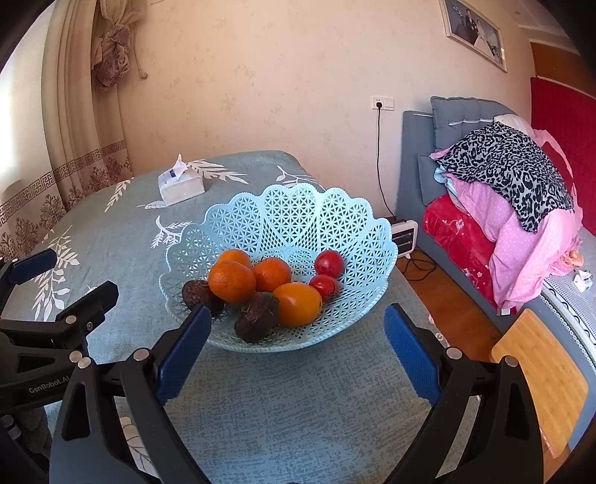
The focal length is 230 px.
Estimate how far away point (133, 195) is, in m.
0.491
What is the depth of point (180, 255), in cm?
21.5
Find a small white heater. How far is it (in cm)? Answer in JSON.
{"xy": [404, 232], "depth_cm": 125.5}
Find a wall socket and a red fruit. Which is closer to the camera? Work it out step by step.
Wall socket: pixel (387, 101), depth ≈ 116.1 cm
Red fruit: pixel (327, 263), depth ≈ 21.6 cm
Comparison: 21.6 < 116.1
Closer to the camera: red fruit
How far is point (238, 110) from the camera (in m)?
1.034
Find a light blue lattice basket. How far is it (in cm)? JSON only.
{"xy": [292, 224], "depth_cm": 28.3}
